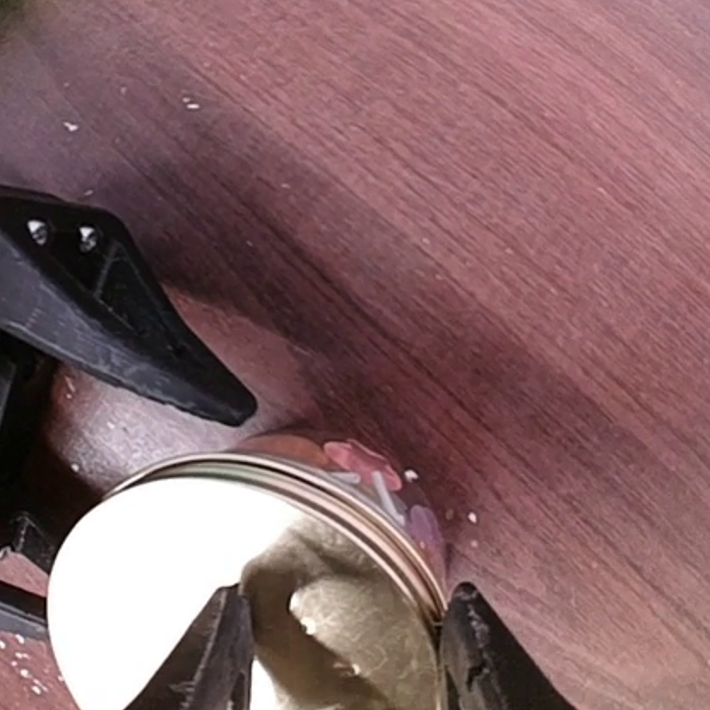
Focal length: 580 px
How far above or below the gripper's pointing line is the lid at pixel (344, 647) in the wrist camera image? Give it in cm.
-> 0.6 cm down
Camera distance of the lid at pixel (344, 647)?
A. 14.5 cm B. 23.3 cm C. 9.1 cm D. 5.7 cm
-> C.
